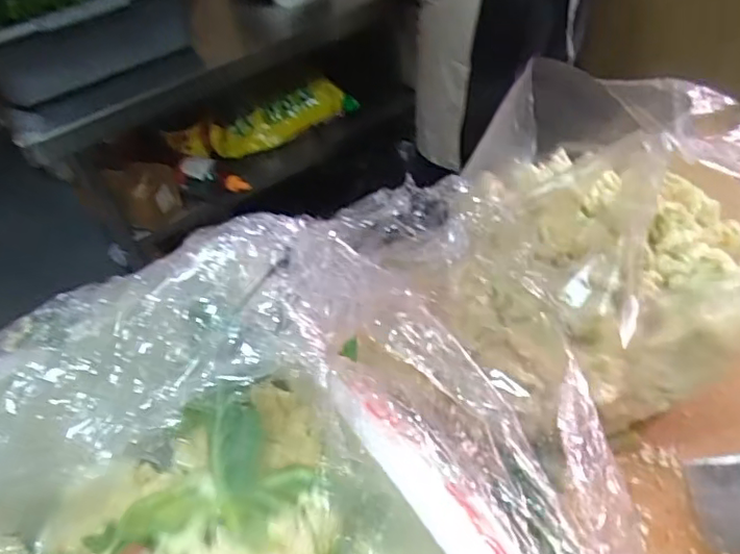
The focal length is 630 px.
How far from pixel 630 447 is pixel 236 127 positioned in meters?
1.05

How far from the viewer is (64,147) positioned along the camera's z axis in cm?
102.9

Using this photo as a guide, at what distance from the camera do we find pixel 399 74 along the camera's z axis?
1.45m

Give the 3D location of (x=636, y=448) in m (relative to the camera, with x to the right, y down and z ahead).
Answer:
(0.276, 0.178, 0.651)

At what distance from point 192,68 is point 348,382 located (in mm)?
851

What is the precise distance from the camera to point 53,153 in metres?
1.02

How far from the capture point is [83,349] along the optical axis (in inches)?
17.39

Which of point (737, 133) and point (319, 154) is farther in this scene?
point (319, 154)

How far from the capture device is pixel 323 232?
453mm

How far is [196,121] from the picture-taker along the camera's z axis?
134.8 centimetres

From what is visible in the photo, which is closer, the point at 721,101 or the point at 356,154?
the point at 721,101

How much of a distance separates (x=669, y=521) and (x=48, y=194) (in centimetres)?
158.2

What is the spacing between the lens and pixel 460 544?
1.238 feet

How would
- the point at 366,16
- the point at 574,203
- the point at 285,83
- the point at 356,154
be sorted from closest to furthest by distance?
the point at 574,203 → the point at 366,16 → the point at 285,83 → the point at 356,154

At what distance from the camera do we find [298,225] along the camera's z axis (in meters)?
0.45

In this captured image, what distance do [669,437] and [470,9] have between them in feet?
2.31

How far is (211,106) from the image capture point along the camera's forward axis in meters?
1.34

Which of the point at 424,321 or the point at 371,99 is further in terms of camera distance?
the point at 371,99

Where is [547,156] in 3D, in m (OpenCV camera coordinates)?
(0.198, -0.134, 0.700)

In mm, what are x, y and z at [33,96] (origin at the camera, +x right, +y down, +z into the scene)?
(-523, -281, 978)

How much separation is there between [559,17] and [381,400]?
87.6 centimetres

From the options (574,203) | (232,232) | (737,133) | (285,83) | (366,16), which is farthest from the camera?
(285,83)

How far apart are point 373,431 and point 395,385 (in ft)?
0.13
